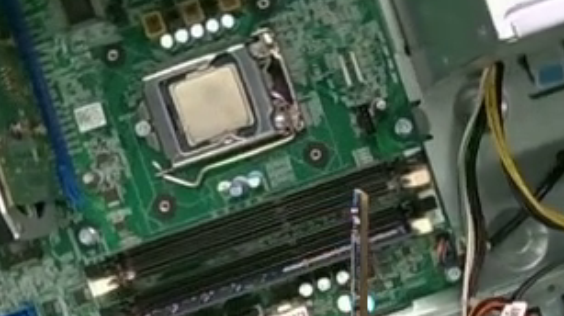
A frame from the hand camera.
### If this photo were rotated a quarter turn anticlockwise, which part would the green motherboard at <129, 87> end up in, bottom or top?
bottom

### Would a gripper starting at the left edge of the image have less or more risk of hitting the green motherboard at <129, 87> than one at the right edge?
more

